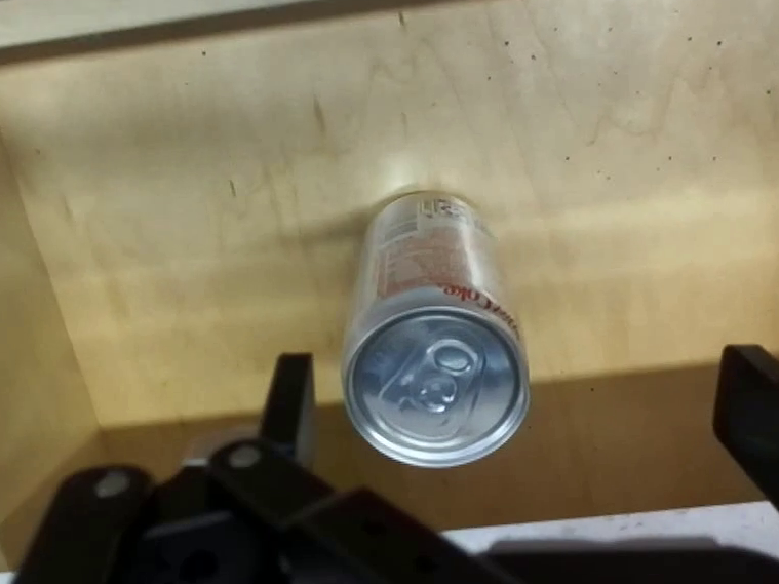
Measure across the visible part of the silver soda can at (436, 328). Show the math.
True size ≈ 4.8 cm
Endpoints: (343, 354), (507, 309)
Size in pixels = √((507 − 343)² + (354 − 309)²) = 170 px
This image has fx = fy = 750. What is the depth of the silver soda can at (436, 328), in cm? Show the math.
Distance from the camera = focal length × true size / size in pixels = 750 × 4.8 / 170 = 21.2 cm
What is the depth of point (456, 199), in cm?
29.0
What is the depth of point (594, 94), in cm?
28.2
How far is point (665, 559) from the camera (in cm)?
9.5
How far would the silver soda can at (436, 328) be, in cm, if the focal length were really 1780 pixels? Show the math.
Distance from the camera = focal length × true size / size in pixels = 1780 × 4.8 / 170 = 50.3 cm
